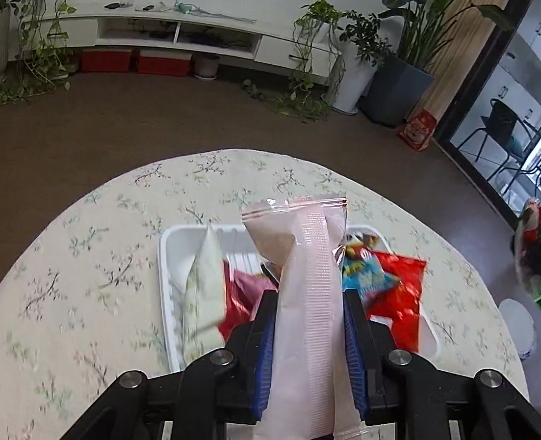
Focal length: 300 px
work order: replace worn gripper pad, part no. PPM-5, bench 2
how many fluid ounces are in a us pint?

there are 16 us fluid ounces in a us pint.

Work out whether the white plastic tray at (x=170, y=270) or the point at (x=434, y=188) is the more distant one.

The point at (x=434, y=188)

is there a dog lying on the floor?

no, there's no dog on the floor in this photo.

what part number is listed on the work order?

PPM-5

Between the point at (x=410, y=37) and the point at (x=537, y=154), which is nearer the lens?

The point at (x=410, y=37)

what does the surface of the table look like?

it's a pale, rounded tabletop or cloth with a small leafy sprig pattern.

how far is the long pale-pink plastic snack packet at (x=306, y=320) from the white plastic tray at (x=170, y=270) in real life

19 cm

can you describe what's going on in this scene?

a black gripper is holding a pale pink packet above a white container with several colorful packets in it. the container is on a rounded table with a leafy pattern. behind it there's a brown floor, a low white cabinet and some potted plants.

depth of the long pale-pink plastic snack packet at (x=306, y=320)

10 cm

